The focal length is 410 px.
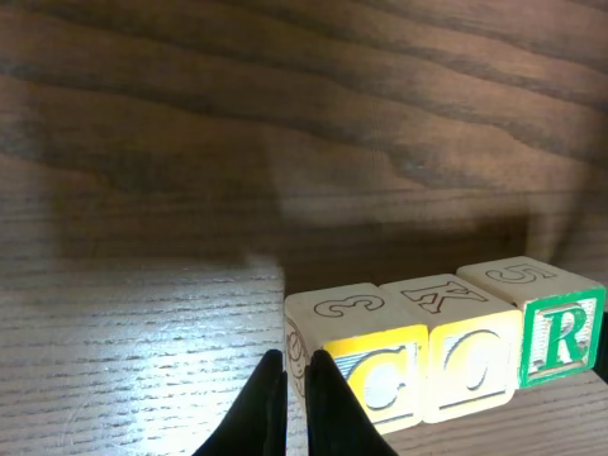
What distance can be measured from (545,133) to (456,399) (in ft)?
0.303

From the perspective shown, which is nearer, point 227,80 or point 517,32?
point 227,80

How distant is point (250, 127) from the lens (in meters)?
0.109

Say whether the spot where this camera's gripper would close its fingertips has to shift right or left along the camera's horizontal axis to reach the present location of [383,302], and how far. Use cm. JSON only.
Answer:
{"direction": "right", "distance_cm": 2.5}

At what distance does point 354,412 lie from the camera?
0.068 metres

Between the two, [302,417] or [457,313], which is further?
[302,417]

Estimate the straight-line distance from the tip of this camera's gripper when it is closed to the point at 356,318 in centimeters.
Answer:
2.3

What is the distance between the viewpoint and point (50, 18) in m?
0.090

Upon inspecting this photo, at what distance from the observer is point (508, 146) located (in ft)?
0.448

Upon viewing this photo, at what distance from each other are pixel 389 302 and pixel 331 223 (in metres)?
0.028

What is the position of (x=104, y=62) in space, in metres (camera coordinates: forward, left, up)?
(0.095, 0.047, 0.039)

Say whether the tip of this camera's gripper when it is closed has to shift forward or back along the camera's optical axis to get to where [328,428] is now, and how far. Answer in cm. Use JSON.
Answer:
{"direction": "back", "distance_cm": 3.2}

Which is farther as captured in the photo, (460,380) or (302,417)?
(302,417)

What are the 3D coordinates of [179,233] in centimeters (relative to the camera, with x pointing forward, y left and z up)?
(10.9, 3.3, -0.2)

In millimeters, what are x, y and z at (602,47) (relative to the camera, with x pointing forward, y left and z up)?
(140, -100, 61)

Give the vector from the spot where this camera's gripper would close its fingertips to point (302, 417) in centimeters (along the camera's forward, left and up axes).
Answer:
(4.0, -0.3, -2.9)

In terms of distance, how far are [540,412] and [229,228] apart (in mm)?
153

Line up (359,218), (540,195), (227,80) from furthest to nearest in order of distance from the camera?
(540,195)
(359,218)
(227,80)

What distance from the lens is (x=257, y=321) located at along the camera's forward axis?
0.122 meters

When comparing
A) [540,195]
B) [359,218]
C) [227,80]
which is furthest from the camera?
[540,195]

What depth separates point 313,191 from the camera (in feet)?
0.389

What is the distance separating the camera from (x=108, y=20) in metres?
0.093

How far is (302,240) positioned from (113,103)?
61 millimetres

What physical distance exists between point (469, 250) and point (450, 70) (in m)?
0.059

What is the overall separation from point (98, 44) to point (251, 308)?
0.078m

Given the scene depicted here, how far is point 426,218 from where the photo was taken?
0.133 meters

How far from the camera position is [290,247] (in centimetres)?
12.0
